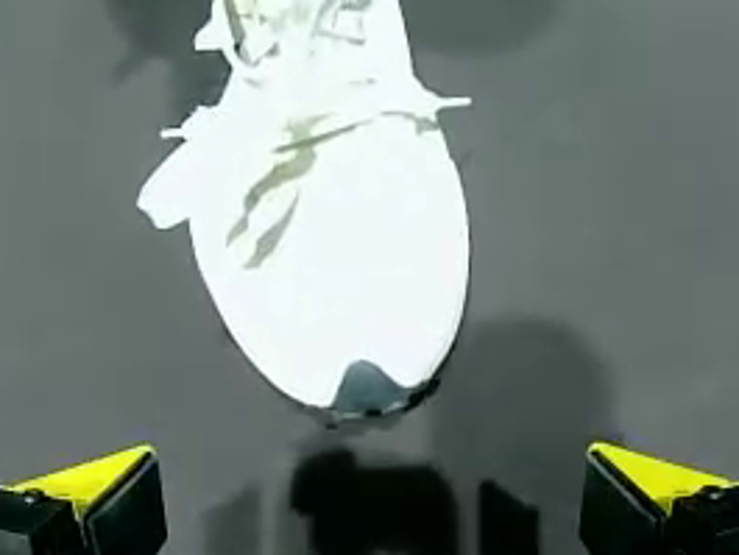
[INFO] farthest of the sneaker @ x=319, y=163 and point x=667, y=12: point x=667, y=12
